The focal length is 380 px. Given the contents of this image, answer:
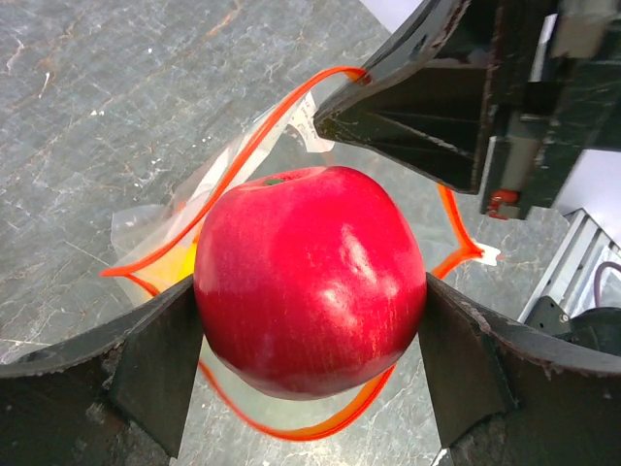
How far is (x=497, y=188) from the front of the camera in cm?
13.0

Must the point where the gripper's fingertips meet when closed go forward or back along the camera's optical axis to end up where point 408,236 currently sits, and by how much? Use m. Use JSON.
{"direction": "back", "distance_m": 0.029}

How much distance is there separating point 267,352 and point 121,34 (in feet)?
1.553

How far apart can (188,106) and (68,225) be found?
0.599 ft

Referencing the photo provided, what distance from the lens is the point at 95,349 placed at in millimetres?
78

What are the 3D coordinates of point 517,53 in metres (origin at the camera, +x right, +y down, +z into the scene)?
(0.050, -0.045, 0.094)

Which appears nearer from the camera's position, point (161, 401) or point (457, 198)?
point (161, 401)

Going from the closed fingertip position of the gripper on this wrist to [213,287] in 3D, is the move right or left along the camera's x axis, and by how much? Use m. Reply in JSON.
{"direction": "left", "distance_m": 0.027}

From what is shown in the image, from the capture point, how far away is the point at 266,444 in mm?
325

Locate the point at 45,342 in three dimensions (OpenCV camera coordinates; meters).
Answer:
(-0.215, 0.087, 0.296)

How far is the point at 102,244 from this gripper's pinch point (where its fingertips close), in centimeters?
27.0

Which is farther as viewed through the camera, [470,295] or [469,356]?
[470,295]

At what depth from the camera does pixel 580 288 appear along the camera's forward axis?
0.553m

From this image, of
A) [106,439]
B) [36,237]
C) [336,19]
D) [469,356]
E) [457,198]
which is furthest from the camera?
[336,19]

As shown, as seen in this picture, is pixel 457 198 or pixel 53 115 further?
pixel 457 198

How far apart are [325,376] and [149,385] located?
4.5 cm

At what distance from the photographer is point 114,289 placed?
329 millimetres

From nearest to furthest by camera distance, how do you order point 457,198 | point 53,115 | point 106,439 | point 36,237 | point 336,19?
point 106,439 < point 36,237 < point 53,115 < point 457,198 < point 336,19

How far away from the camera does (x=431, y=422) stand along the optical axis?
38.7 centimetres

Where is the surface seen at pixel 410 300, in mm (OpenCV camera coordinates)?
(28, 20, 111)

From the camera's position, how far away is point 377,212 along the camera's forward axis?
0.372ft

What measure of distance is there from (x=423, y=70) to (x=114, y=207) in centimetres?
32.7

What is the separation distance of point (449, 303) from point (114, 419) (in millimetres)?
88

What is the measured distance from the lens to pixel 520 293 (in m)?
0.503

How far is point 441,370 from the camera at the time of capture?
0.378 feet

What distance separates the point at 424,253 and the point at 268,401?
0.253m

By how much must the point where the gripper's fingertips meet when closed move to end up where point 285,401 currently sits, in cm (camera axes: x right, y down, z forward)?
(-2.6, 13.5, 19.4)
